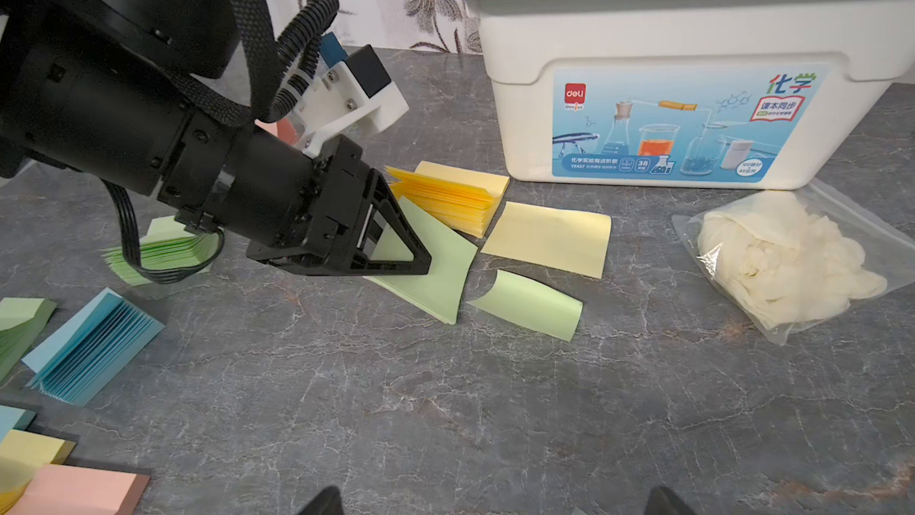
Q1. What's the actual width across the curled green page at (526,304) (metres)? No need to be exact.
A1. Maybe 0.04 m.

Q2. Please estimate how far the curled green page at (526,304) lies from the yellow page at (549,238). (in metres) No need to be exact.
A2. Around 0.07 m, point to point.

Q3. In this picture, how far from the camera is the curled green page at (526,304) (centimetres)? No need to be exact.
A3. The depth is 30 cm.

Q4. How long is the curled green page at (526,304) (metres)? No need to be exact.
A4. 0.08 m.

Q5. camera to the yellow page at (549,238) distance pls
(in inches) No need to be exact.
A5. About 13 in from the camera.

